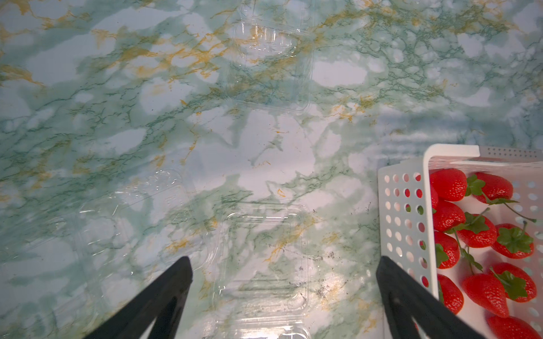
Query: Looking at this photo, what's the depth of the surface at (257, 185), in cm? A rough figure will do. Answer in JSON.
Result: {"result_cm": 23}
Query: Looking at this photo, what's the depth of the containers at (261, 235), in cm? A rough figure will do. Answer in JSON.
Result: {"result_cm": 22}
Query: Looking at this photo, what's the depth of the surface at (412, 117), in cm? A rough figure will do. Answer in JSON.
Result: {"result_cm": 27}
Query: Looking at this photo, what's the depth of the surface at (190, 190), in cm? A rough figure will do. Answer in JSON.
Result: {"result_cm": 22}
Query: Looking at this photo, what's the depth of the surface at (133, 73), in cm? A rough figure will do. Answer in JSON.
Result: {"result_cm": 23}
